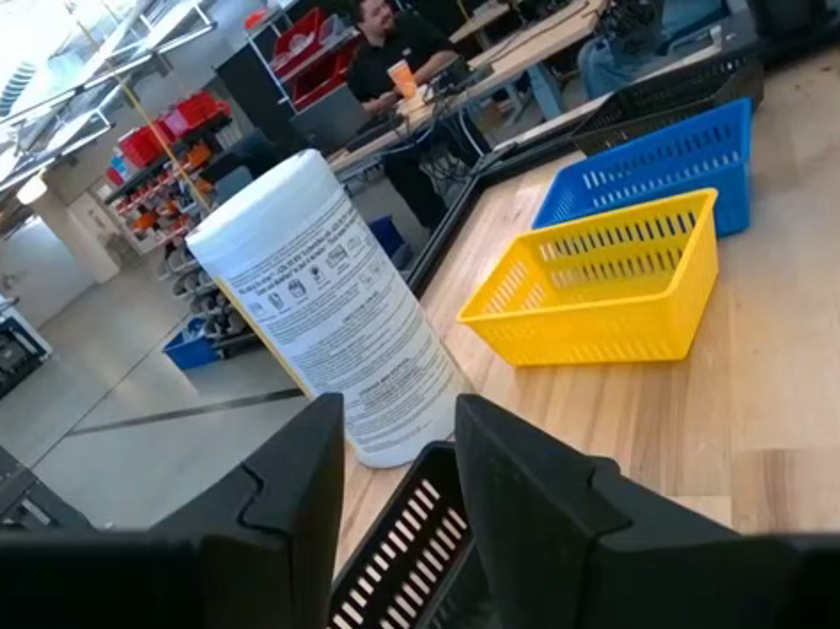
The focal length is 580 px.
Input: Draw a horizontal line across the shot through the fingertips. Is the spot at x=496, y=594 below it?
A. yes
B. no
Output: A
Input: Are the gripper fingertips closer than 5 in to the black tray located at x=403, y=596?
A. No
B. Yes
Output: A
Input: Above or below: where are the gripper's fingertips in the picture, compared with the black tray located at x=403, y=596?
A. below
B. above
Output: B
